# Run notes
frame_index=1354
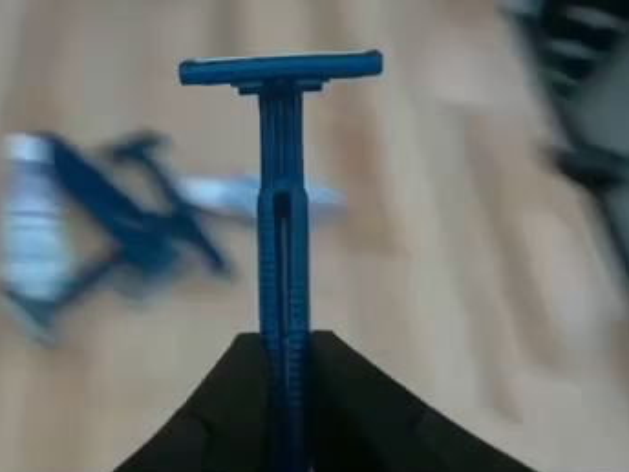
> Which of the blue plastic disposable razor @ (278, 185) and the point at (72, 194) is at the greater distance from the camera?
the point at (72, 194)
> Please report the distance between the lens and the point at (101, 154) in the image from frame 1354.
approx. 36.0 cm
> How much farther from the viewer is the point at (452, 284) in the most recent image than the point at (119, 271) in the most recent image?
approx. 4.9 cm
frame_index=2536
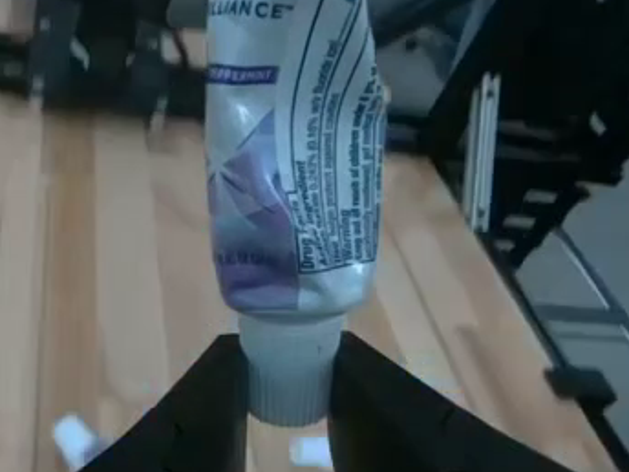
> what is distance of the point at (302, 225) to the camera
approx. 8.6 cm
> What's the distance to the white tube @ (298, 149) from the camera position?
approx. 8.4 cm
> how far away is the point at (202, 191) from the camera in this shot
approx. 49.1 cm
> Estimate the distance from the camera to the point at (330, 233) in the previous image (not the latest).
approx. 36.7 cm
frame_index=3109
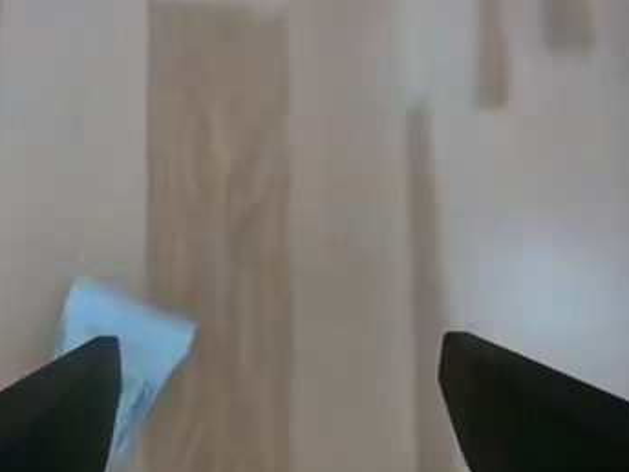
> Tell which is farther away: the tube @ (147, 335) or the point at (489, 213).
the point at (489, 213)
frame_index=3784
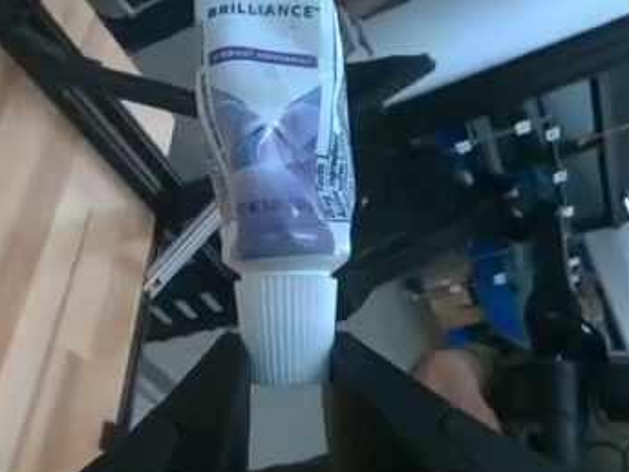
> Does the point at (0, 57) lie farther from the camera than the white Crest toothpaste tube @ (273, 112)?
yes
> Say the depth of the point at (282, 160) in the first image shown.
approx. 10.3 cm
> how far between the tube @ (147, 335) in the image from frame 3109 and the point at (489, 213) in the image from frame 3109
approx. 13.0 cm
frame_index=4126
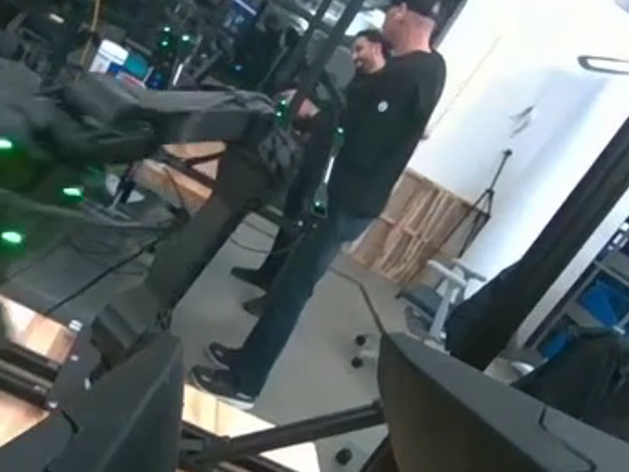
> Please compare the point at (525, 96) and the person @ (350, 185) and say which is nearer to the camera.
the person @ (350, 185)
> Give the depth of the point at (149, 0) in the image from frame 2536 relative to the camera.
approx. 47.5 cm
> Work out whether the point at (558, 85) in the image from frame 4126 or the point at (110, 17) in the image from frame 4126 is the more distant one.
the point at (558, 85) in the image from frame 4126
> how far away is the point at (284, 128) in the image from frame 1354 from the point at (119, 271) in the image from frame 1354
approx. 24.3 cm
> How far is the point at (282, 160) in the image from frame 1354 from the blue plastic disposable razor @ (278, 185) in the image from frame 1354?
approx. 0.5 cm
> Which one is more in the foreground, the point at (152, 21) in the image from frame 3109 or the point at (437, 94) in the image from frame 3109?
the point at (152, 21) in the image from frame 3109
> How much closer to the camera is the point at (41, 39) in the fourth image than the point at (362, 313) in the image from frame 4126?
410.8 cm
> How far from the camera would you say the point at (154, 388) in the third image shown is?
approx. 16.5 cm
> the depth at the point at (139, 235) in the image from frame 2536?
approx. 42.9 cm
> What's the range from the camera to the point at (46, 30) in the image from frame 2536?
approx. 48.9 cm
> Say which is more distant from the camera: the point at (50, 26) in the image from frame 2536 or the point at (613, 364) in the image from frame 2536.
the point at (613, 364) in the image from frame 2536
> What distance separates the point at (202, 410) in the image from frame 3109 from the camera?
approx. 17.4 cm
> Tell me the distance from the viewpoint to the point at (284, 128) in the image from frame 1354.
approx. 10.3 cm
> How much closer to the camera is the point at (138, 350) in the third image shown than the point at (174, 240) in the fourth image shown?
54.9 cm
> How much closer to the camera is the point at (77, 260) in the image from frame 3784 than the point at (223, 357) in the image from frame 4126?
221.7 cm
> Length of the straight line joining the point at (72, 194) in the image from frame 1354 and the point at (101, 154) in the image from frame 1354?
approx. 3.9 cm
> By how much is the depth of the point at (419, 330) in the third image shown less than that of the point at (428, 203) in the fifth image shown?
533.9 cm
